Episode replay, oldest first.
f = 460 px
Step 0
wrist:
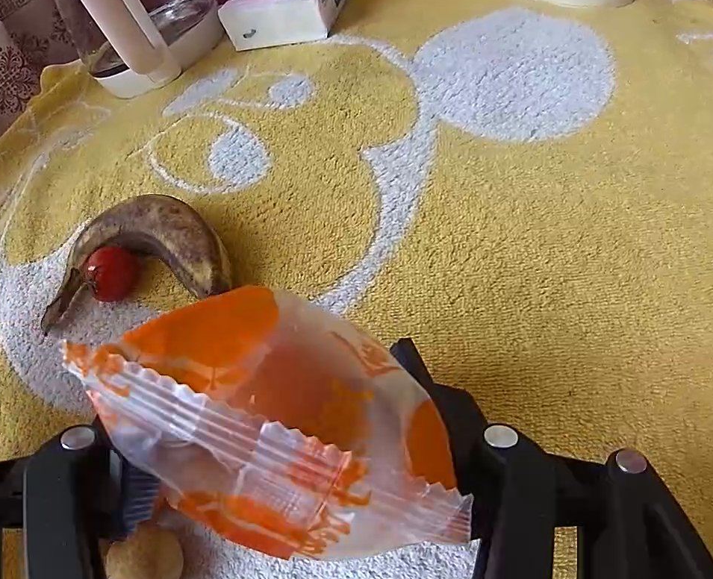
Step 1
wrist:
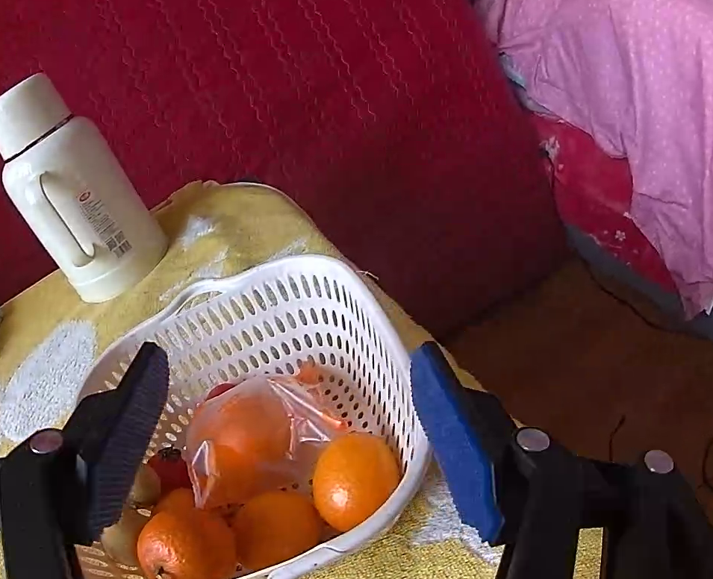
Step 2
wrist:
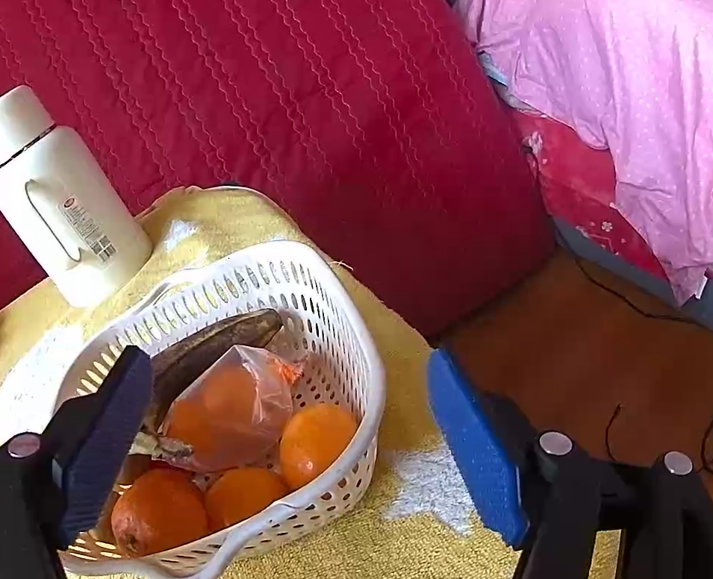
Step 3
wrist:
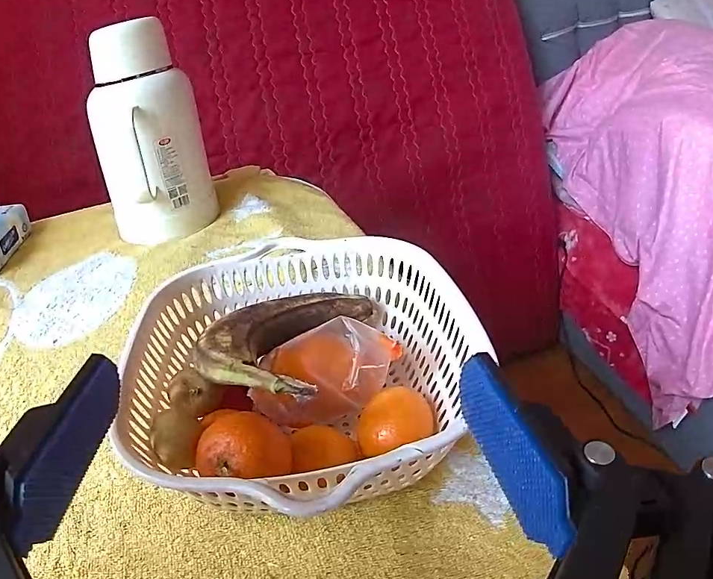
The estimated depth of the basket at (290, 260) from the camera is 27.9 centimeters.
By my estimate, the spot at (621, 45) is 111.4 centimeters from the camera.
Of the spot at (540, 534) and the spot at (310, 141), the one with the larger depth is the spot at (310, 141).
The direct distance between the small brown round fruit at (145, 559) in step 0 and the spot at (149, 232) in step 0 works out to 15.1 centimeters.
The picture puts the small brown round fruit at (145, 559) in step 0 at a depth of 11.9 centimeters.
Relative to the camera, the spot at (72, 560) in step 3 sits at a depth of 16.7 centimeters.
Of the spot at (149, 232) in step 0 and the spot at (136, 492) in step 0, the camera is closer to the spot at (136, 492) in step 0.
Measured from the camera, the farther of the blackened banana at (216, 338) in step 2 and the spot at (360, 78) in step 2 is the spot at (360, 78) in step 2.
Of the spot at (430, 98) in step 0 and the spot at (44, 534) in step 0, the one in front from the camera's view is the spot at (44, 534) in step 0.
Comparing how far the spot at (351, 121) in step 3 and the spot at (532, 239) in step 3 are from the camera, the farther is the spot at (532, 239) in step 3.
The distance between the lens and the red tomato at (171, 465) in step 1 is 20.4 centimeters.
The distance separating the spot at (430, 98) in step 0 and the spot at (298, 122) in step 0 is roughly 8.0 centimeters.
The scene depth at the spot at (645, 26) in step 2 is 62.3 centimeters.
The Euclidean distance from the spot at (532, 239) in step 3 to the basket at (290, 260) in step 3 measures 102.6 centimeters.
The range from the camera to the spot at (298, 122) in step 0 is 25.8 centimeters.
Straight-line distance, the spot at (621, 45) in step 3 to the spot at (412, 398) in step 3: 144.5 centimeters.
